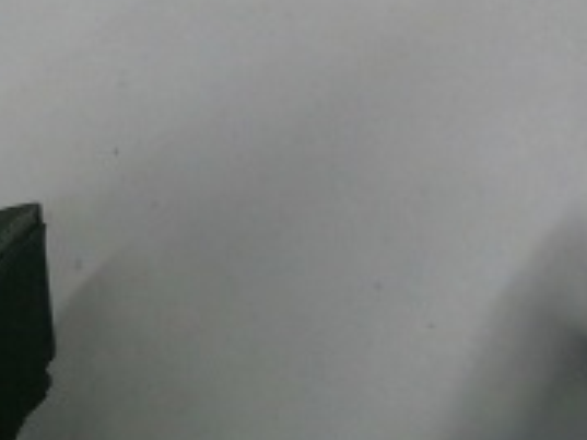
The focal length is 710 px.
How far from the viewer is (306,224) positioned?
0.382 feet

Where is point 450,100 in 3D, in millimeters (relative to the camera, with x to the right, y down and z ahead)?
(28, -21, 128)

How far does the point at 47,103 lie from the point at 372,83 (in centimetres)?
5.8

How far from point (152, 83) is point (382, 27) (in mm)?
44

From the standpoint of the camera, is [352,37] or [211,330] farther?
[352,37]

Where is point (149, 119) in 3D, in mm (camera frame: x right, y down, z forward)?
(-25, -18, 124)

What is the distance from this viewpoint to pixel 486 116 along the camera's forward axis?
12.6cm

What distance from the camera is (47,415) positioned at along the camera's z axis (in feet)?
0.335

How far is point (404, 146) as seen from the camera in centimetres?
12.3

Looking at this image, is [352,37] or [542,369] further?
[352,37]

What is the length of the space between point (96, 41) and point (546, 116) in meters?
0.083

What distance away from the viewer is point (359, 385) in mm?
105

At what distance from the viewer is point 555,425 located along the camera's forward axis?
0.104m

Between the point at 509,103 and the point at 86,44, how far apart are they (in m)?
0.078

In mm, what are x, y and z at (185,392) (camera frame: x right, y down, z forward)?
(-16, 25, 104)

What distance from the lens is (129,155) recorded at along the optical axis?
121 millimetres

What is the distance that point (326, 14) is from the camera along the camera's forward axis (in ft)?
0.444

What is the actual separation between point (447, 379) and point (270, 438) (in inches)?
1.08

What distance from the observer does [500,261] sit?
11.5 centimetres

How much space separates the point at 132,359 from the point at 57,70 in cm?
5.6

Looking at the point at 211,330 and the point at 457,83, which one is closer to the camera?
the point at 211,330
